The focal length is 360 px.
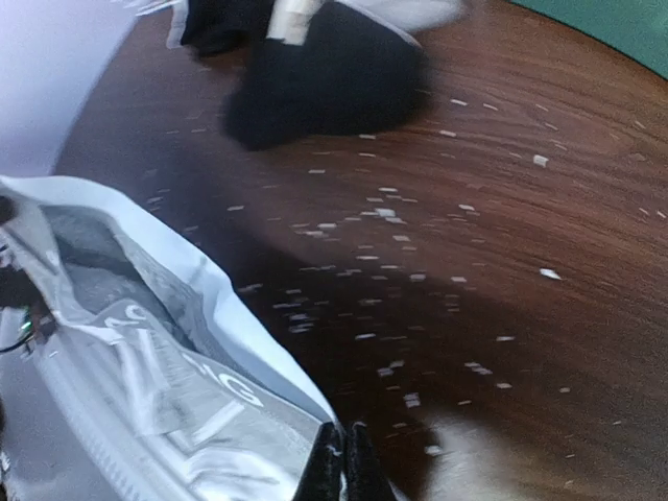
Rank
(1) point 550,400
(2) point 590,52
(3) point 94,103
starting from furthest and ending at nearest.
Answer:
(3) point 94,103 > (2) point 590,52 > (1) point 550,400

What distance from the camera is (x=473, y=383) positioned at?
0.570ft

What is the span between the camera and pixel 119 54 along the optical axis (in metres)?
0.49

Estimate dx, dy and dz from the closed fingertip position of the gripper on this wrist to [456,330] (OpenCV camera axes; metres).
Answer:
(0.063, -0.010, 0.093)

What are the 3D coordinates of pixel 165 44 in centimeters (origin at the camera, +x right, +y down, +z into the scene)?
(-25.2, -29.6, 41.3)

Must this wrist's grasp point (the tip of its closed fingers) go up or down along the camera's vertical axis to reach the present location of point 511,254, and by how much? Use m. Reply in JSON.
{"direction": "up", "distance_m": 0.051}

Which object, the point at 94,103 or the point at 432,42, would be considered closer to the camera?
the point at 432,42

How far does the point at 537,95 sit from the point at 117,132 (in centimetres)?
48.0

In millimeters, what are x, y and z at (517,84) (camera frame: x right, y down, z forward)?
(120, -110, 200)

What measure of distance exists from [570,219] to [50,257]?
0.953 feet

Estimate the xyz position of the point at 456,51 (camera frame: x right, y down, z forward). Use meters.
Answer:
(0.087, -0.145, 0.224)

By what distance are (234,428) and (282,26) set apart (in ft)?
0.99

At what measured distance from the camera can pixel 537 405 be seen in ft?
0.51

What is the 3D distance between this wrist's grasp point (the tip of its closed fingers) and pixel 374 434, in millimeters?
112

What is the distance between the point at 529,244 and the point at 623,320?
0.233 ft

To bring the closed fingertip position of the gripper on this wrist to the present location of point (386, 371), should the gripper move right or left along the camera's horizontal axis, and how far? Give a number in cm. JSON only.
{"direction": "right", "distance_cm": 2.6}

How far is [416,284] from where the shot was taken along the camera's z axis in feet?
0.66

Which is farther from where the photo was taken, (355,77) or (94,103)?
(94,103)

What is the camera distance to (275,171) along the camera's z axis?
0.858 ft

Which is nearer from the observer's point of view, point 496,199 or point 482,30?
point 496,199

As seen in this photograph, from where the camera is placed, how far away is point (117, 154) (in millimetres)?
382

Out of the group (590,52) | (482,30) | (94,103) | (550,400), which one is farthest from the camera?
(94,103)

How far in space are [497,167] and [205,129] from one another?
26.0 centimetres

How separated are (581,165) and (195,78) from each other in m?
0.38

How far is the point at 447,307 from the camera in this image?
19.0 cm

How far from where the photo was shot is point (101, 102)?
1.511 ft

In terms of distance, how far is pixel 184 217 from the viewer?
0.29m
